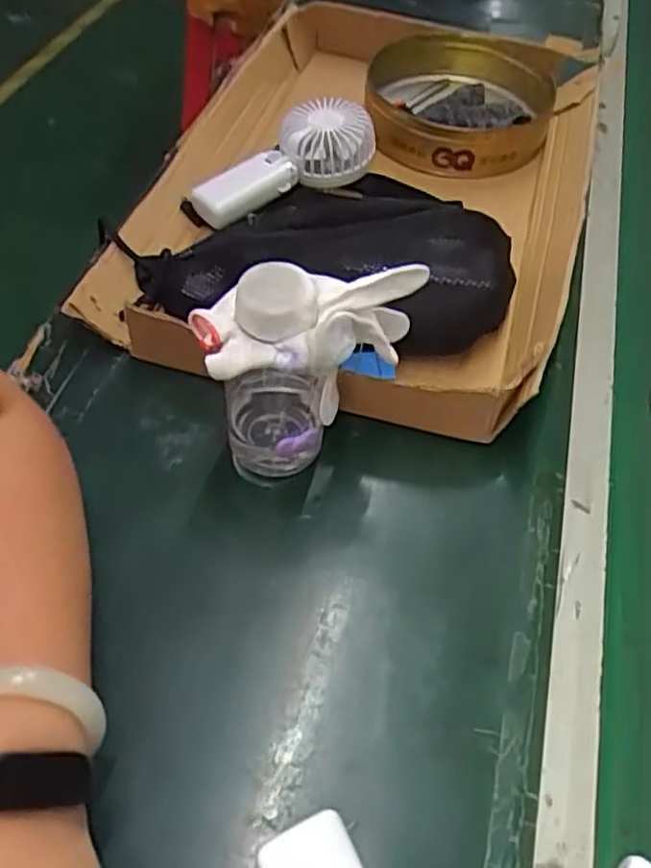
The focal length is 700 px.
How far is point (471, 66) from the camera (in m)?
0.69
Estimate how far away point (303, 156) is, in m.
0.60
